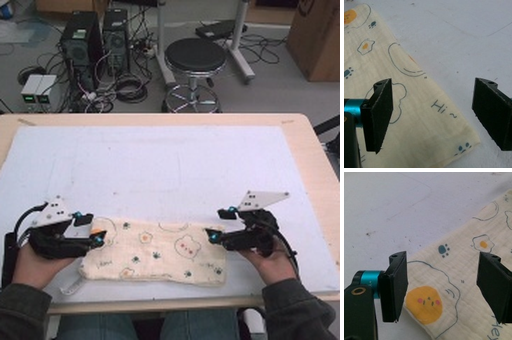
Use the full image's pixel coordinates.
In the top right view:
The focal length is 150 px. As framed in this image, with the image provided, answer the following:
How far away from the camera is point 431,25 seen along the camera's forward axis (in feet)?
0.83

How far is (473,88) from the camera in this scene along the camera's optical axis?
17.5 centimetres

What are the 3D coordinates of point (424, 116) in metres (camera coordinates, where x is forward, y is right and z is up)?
(0.157, -0.004, -0.034)

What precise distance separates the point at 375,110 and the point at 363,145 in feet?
0.29

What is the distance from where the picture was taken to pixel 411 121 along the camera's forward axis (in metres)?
0.15

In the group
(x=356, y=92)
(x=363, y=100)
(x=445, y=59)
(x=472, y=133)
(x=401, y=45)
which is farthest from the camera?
(x=401, y=45)

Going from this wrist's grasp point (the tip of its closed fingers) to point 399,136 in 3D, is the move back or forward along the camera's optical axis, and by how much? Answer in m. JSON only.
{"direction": "forward", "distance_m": 0.033}

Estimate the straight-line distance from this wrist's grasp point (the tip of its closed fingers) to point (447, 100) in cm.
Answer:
5.7

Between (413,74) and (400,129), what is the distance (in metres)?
0.07

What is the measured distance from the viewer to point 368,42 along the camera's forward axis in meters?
0.23

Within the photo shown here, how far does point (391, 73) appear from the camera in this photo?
189 millimetres

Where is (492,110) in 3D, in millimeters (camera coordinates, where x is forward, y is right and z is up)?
(84, 35, -14)

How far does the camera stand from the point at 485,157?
0.433 feet

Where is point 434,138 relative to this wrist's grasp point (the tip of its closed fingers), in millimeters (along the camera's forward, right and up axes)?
(31, 5, -45)

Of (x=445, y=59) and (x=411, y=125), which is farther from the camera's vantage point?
(x=445, y=59)

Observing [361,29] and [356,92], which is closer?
[356,92]

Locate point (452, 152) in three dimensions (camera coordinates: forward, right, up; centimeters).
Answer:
(13.5, 2.1, -6.1)

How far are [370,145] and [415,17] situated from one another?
250 millimetres

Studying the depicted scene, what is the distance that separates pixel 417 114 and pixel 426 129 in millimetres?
18

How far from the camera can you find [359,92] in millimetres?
179

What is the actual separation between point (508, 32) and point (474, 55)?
0.234 feet

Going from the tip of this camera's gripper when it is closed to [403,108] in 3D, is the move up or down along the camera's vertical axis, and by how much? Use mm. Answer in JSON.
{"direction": "down", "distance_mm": 20}

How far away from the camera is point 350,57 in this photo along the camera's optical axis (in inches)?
8.59

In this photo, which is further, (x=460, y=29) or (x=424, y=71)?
(x=460, y=29)

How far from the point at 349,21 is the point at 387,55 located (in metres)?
0.12

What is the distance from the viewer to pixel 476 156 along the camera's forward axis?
0.436ft

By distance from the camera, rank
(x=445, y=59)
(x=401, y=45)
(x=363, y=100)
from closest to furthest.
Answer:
(x=363, y=100), (x=445, y=59), (x=401, y=45)
